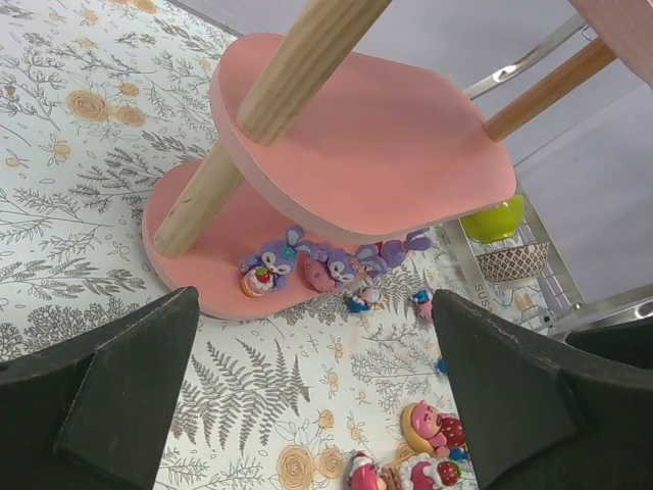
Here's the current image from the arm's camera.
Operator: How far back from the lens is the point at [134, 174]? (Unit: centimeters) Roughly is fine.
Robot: About 40 cm.
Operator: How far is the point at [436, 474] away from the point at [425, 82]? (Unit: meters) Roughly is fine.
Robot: About 0.40 m.
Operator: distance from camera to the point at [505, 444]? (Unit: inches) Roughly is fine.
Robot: About 4 in.
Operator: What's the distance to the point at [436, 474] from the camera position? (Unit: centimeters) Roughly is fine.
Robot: About 38 cm.
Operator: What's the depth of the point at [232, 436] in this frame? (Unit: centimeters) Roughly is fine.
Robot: About 34 cm.
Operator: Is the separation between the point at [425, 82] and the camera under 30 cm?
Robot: Nope.
